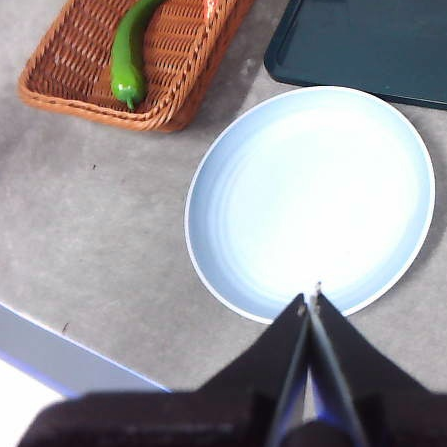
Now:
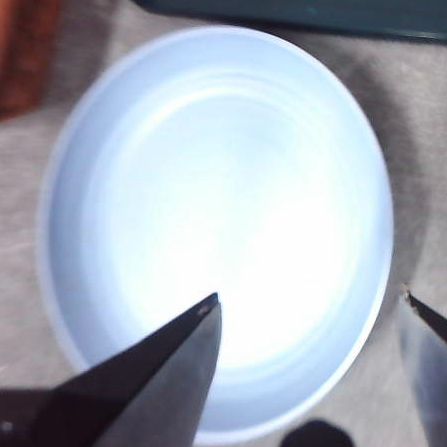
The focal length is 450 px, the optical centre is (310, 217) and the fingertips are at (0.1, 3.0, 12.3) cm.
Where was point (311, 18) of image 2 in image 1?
[385, 91]
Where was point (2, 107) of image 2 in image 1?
[174, 121]
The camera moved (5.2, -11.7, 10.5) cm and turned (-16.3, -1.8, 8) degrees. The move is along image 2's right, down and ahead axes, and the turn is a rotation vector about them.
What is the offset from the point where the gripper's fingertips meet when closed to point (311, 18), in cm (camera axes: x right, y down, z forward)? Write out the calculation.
Match in image 1: (385, 91)
Lens distortion: small
With the camera's turn undone = (385, 91) rotated by (16.3, 1.8, -8) degrees = (380, -77)
Disparity in y = -77 - 18 = -95 px
Pixels from centre = -77 - 217 = -294 px
Depth = (focal length * move down - pixels from centre * move ahead) / disparity = (450 * (-11.7) - (-294) * 10.5) / (-95) = (-5265 - (-3087)) / (-95) = -2178 / (-95) = 22.9 cm
Right of the camera = (x - centre x) * depth / focal length = (311 - 310) * 22.9 / 450 = 0.1 cm
Down from the camera = (y - centre y) * depth / focal length = (18 - 217) * 22.9 / 450 = -10.1 cm
Offset = (right, down, depth) - fingertips = (0.1, -10.1, 22.9) - (0.1, 3.0, 12.3) = (0.0, -13.1, 10.6) cm
Would the fingertips close on that exact spot? no
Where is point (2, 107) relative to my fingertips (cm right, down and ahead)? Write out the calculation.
Match in image 1: (174, 121)
Lens distortion: small
With the camera's turn undone = (174, 121) rotated by (16.3, 1.8, -8) degrees = (154, -1)
Disparity in x = 154 - 2 = 152 px
Pixels from centre = 154 - 310 = -156 px
Depth = (focal length * move right - pixels from centre * move ahead) / disparity = (450 * 5.2 - (-156) * 10.5) / 152 = (2340 - (-1638)) / 152 = 3978 / 152 = 26.2 cm
Right of the camera = (x - centre x) * depth / focal length = (2 - 310) * 26.2 / 450 = -17.9 cm
Down from the camera = (y - centre y) * depth / focal length = (107 - 217) * 26.2 / 450 = -6.4 cm
Offset = (right, down, depth) - fingertips = (-17.9, -6.4, 26.2) - (0.1, 3.0, 12.3) = (-18.0, -9.4, 13.9) cm
Would the fingertips close on that exact spot? no
